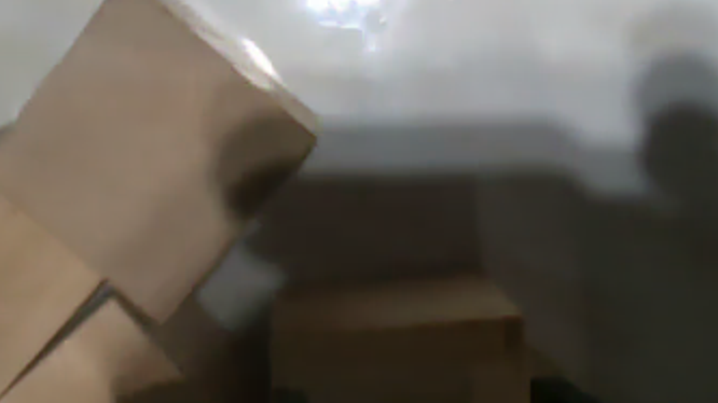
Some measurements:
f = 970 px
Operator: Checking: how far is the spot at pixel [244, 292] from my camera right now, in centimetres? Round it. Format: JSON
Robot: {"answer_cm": 29}
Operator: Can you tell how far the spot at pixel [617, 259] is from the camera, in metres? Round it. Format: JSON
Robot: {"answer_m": 0.29}
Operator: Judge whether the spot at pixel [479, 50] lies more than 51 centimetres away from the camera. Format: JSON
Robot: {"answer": false}
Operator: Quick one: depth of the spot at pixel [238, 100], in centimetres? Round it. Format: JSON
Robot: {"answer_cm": 22}
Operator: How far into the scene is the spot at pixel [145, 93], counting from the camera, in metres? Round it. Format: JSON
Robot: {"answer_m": 0.22}
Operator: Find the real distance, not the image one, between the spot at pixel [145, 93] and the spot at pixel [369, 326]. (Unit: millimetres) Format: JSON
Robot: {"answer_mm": 76}
